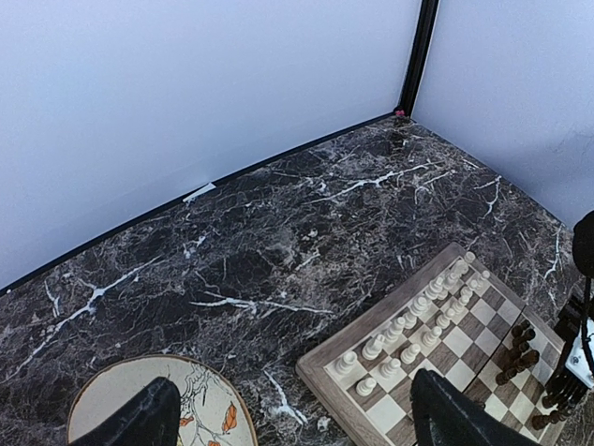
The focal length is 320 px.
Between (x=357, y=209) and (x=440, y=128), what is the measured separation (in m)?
0.45

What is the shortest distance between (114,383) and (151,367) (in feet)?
0.15

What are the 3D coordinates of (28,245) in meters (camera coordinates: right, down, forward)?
(-0.401, 0.034, 0.364)

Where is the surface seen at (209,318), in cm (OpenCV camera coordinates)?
(-10.2, 11.1, 35.6)

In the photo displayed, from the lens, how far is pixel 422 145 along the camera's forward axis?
0.66m

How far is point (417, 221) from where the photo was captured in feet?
1.61

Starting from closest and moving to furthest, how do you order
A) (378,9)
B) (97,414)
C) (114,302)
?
1. (97,414)
2. (114,302)
3. (378,9)

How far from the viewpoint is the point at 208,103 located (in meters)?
0.45

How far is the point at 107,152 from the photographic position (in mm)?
386

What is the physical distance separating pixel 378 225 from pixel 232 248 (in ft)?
0.72

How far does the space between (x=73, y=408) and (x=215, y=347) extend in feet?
0.58

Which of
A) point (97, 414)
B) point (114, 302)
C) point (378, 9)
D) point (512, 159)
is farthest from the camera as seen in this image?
point (512, 159)

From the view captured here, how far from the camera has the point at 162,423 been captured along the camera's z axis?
0.08 m

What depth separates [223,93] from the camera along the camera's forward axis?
1.504ft

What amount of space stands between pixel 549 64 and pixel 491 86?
157 mm

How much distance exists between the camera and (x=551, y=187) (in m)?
0.57

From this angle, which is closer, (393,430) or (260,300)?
(393,430)

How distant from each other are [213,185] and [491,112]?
638 mm

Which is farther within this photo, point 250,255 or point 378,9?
point 378,9

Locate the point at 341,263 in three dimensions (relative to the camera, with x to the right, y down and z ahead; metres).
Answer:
(0.059, 0.054, 0.423)

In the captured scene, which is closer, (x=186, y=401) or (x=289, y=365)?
(x=186, y=401)

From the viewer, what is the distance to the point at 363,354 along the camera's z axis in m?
0.31

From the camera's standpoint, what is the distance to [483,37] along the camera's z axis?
1.818ft
